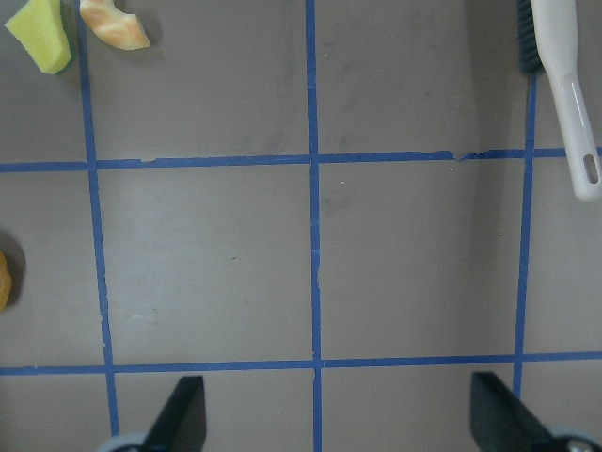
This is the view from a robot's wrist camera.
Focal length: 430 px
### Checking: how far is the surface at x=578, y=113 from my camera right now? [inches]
16.0

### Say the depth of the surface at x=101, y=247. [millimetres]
494

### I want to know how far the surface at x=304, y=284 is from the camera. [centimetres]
50.1

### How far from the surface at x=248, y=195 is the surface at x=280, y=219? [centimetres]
4.5

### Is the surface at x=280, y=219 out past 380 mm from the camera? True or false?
True

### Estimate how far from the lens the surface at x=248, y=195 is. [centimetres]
48.6

